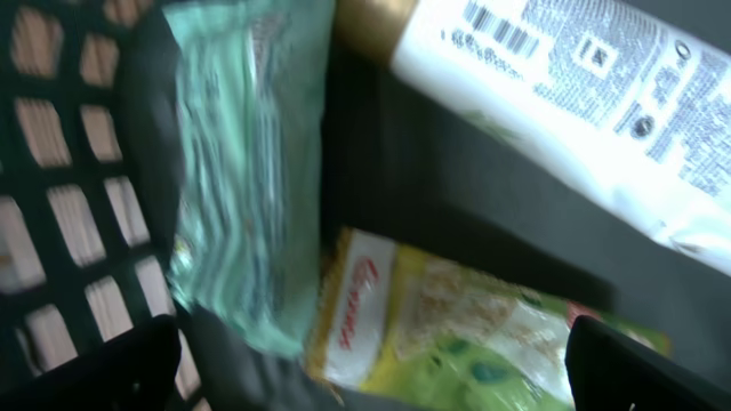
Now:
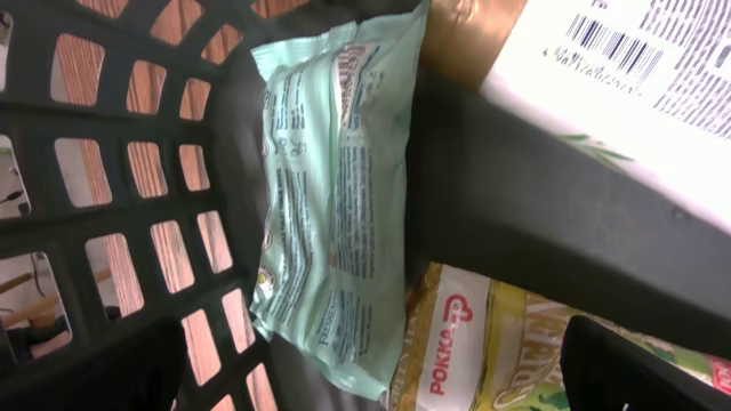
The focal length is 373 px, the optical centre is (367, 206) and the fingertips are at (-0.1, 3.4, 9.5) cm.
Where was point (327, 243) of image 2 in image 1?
[243, 212]
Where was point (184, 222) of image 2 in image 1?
[91, 190]
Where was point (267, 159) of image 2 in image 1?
[183, 128]
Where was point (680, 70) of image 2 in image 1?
[552, 58]
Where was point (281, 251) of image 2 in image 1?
[199, 221]
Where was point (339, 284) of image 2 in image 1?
[255, 252]
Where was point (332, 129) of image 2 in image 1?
[247, 100]
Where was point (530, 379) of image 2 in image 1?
[428, 332]
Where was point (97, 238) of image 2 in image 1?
out of view
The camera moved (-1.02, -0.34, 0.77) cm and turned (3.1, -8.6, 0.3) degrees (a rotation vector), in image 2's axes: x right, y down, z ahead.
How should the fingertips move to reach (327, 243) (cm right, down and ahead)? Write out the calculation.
Same point in image 1: (243, 212)
Lens distortion: small
Without the rotation = (243, 212) rotated by (-3.1, 8.6, -0.3) degrees = (303, 232)
Disparity in x = 303 − 327 = -24 px
Pixels from centre = 303 − 367 = -64 px
Depth = (focal length × move right − pixels from centre × move ahead) / disparity = (373 × (-1.02) − (-64) × 0.77) / (-24) = (-380.46 − (-49.28)) / (-24) = -331.18 / (-24) = 13.8 cm
Right of the camera = (x − centre x) × depth / focal length = (327 − 367) × 13.8 / 373 = -1.5 cm
Down from the camera = (y − centre y) × depth / focal length = (243 − 206) × 13.8 / 373 = 1.4 cm
Offset = (right, down, depth) − fingertips = (-1.5, 1.4, 13.8) − (-0.1, 3.4, 9.5) = (-1.4, -2.0, 4.3) cm
Would closing now pinch that exact spot? no
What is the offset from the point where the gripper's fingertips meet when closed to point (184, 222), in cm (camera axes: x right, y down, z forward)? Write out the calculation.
Same point in image 1: (91, 190)
Lens distortion: small, but there's too little parallax to triangulate reliably
Estimated depth ≈ 14.4 cm
Right of the camera = (x − centre x) × depth / focal length = (184 − 367) × 14.4 / 373 = -7.1 cm
Down from the camera = (y − centre y) × depth / focal length = (222 − 206) × 14.4 / 373 = 0.6 cm
Offset = (right, down, depth) − fingertips = (-7.1, 0.6, 14.4) − (-0.1, 3.4, 9.5) = (-7.0, -2.8, 4.9) cm
Would closing now pinch that exact spot? no
